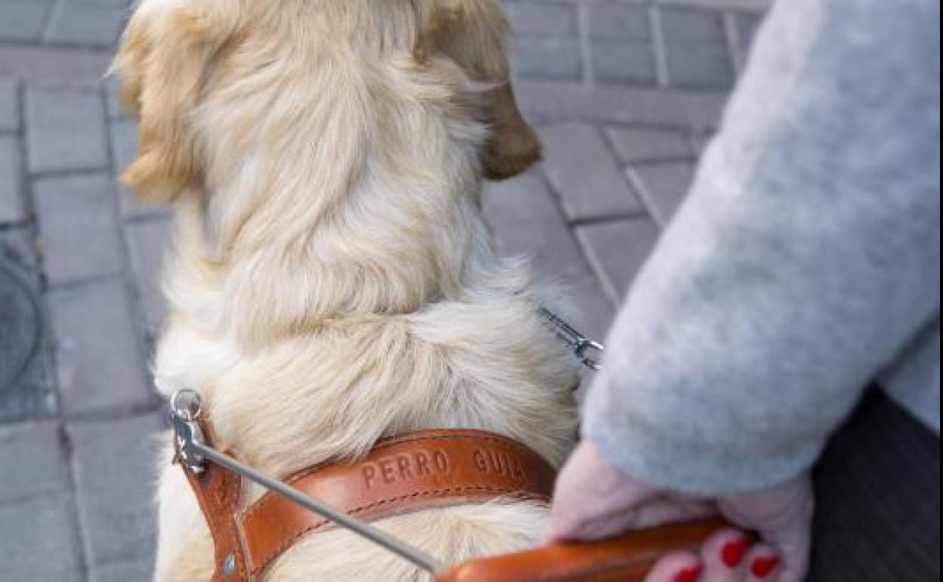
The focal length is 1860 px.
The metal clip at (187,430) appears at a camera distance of 1180 millimetres.
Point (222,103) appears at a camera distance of 1226 millimetres.
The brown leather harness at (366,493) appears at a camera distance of 1132 millimetres.
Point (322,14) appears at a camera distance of 1212 millimetres.
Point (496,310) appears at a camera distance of 1237 millimetres.
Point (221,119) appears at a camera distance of 1228 millimetres.
